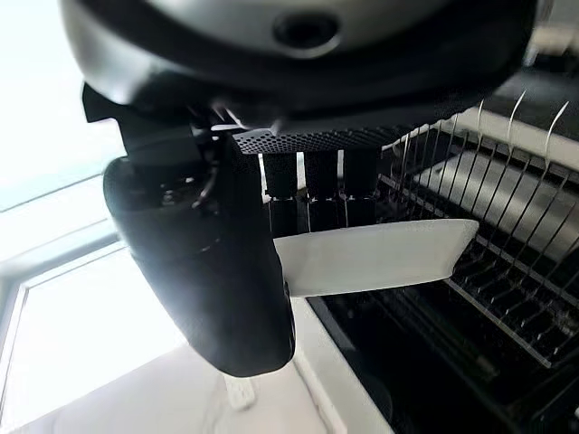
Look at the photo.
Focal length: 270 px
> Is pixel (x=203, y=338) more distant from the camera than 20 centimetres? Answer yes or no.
No
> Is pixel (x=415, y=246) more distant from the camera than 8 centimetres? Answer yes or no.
Yes
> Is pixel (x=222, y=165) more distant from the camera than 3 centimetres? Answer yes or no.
Yes
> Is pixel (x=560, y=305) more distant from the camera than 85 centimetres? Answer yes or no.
No
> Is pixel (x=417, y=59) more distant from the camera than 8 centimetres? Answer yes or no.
No
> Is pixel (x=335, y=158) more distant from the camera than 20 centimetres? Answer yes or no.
No
